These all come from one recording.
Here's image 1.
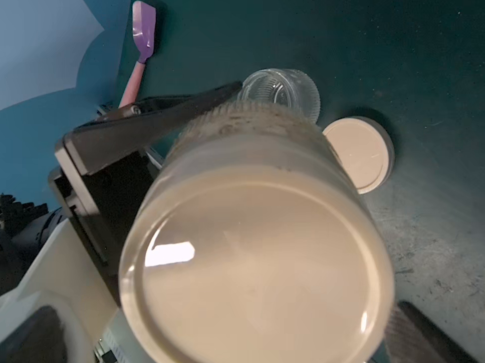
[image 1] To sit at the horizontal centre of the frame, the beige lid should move left.
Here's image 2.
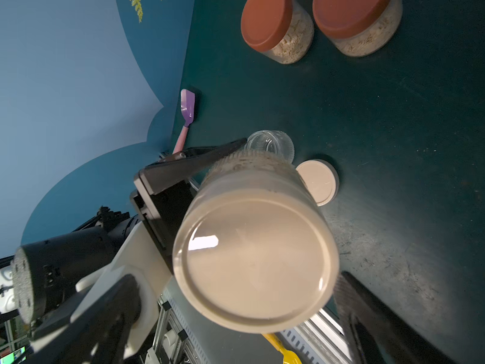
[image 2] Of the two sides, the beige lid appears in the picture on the right.
